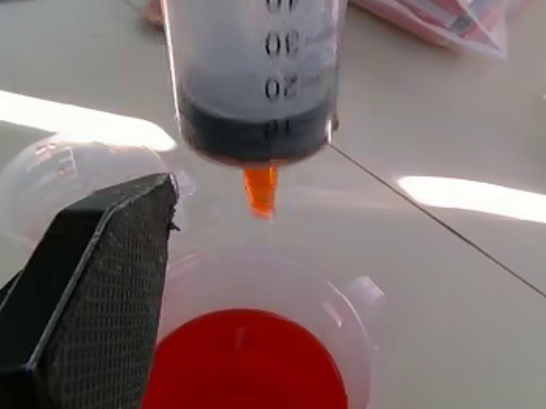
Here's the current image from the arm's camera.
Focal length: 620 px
As far as I can tell, pixel (x=489, y=191) is 43 centimetres from the camera.
The Euclidean distance from pixel (x=368, y=370) to pixel (x=256, y=344) measures 5 centimetres.
The camera is separated from pixel (x=256, y=153) by 15 centimetres.
As for pixel (x=139, y=208) and pixel (x=256, y=344), the farther away is pixel (x=256, y=344).
Of pixel (x=217, y=75) and pixel (x=86, y=392), the one sitting further away is pixel (x=217, y=75).
Pixel (x=368, y=370) appears at a camera distance of 24 centimetres.
The vector from pixel (x=256, y=153) to pixel (x=489, y=191) has a length of 32 centimetres.
